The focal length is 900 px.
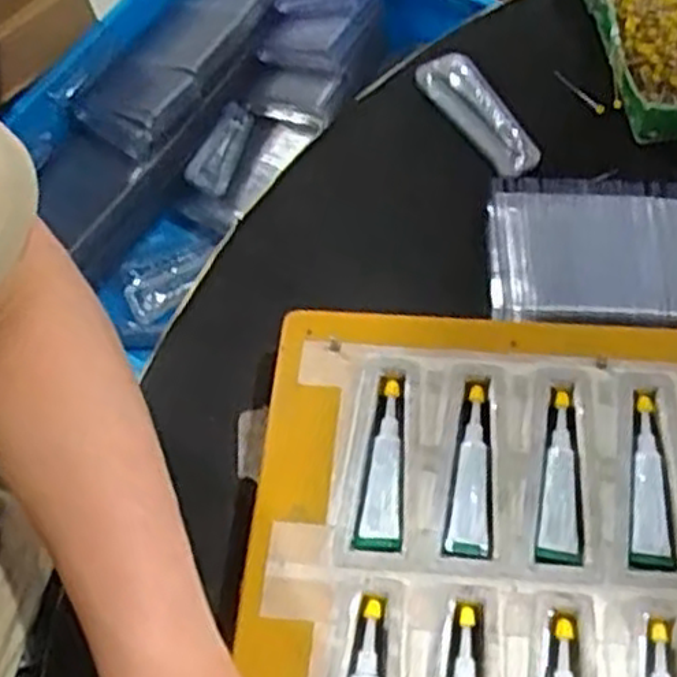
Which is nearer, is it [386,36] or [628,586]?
[628,586]

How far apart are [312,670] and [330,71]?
65.9cm

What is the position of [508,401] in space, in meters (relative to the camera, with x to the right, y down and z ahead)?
(0.085, 0.032, 0.442)

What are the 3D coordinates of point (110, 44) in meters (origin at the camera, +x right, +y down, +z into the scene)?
(-0.227, -0.293, 0.924)

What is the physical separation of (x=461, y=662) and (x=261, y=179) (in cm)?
61.1

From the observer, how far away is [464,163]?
574 millimetres

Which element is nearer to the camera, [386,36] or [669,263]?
[669,263]

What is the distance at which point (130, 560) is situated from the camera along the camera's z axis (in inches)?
13.83

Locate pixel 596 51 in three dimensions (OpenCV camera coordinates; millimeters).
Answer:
(173, -191, 594)

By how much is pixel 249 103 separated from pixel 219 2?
118mm

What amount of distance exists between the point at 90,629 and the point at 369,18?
70.1cm

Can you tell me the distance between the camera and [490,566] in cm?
39.8

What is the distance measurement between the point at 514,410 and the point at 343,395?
85mm

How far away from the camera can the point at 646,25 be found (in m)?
0.586

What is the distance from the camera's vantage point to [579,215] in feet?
1.690

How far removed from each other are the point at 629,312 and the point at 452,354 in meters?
0.103

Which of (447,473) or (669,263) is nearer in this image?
(447,473)

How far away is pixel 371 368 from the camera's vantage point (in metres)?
0.455

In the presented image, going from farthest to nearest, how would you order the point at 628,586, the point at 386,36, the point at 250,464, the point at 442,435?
the point at 386,36 > the point at 250,464 > the point at 442,435 > the point at 628,586

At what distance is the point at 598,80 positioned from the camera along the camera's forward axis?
0.580 m

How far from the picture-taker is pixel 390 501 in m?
0.419

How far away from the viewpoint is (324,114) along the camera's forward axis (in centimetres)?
90.6

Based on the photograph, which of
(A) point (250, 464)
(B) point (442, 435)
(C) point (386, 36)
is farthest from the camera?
(C) point (386, 36)
